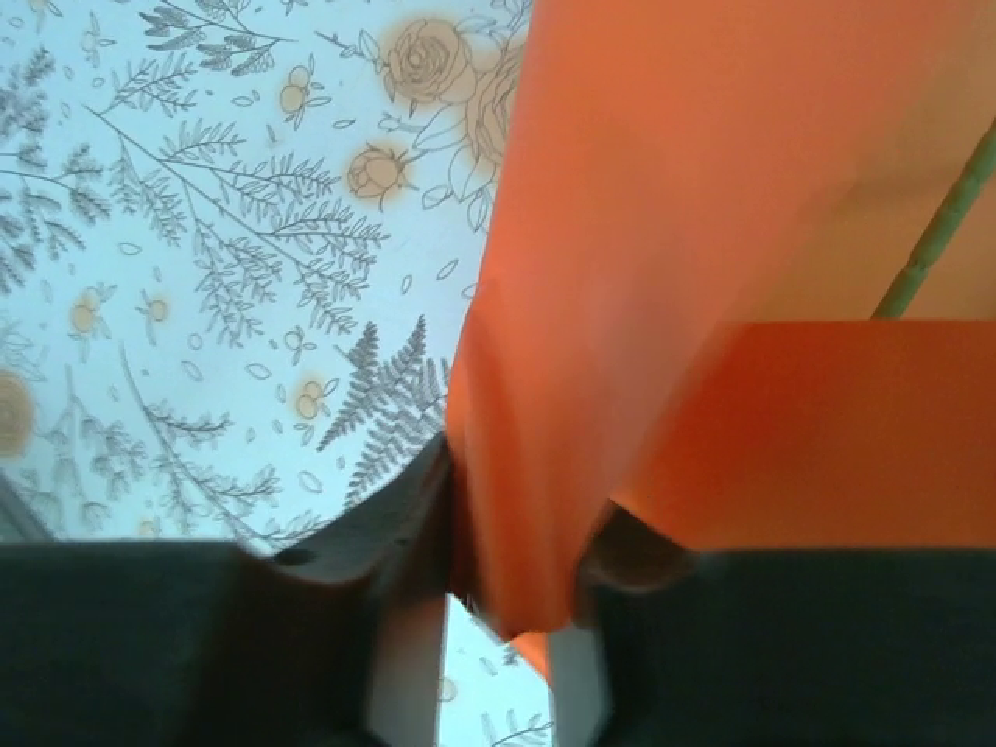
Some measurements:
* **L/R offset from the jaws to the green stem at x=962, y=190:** right 11.5 centimeters
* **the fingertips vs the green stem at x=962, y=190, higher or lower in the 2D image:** lower
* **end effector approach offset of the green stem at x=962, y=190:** 4.9 centimeters
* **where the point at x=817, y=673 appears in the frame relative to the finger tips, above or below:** below
